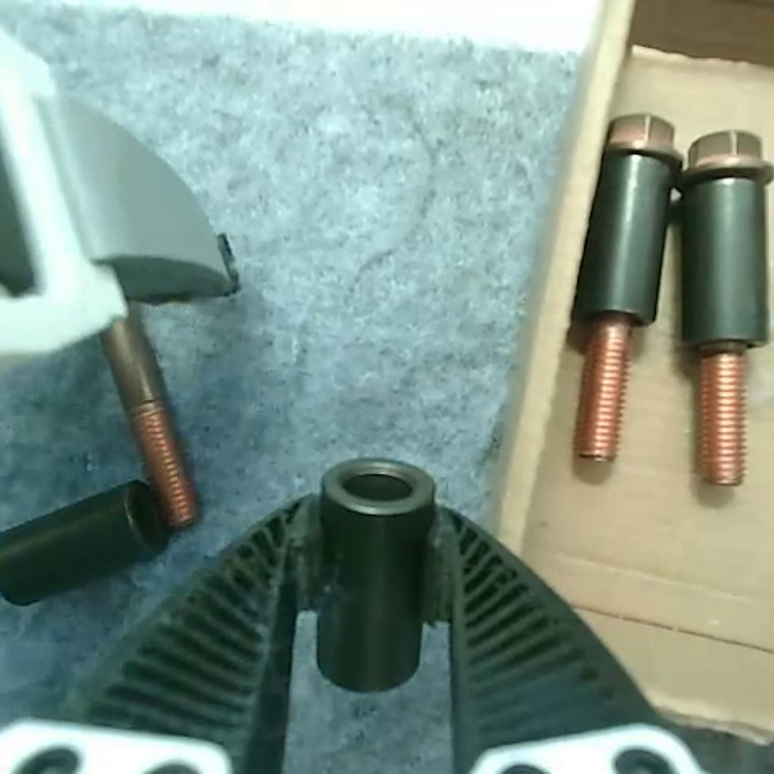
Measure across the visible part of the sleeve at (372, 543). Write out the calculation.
Actual span ≈ 3.9 cm
Edge pixels: (358, 690), (380, 460)
Apparent span = √((380 - 358)² + (690 - 460)²) = 231 px
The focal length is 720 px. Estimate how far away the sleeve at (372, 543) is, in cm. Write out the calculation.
Depth = focal length · actual span / apparent span = 720 · 3.9 / 231 = 12.2 cm
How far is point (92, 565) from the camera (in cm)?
15.9
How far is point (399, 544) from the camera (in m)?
0.116
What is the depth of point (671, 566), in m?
0.163
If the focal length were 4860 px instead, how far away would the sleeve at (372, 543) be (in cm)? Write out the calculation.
Depth = focal length · actual span / apparent span = 4860 · 3.9 / 231 = 82.1 cm
